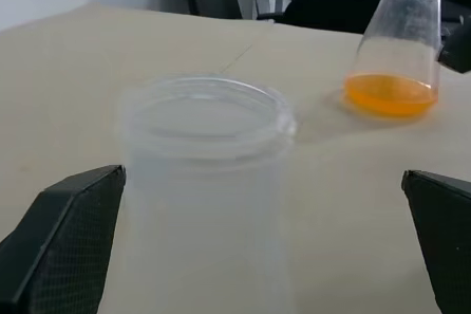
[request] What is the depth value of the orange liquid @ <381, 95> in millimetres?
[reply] 406
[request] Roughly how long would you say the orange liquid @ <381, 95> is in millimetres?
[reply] 87
